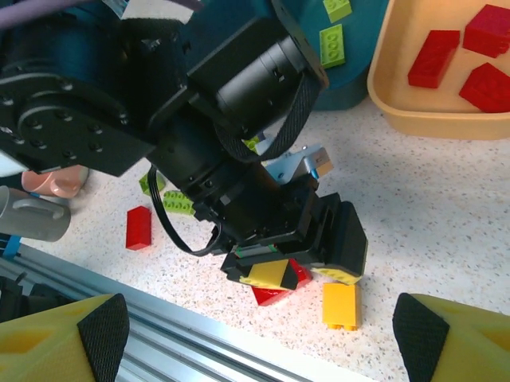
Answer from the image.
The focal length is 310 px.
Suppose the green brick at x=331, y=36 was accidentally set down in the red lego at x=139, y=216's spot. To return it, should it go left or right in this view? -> right
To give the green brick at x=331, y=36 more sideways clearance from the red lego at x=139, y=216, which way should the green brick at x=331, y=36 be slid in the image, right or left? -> right
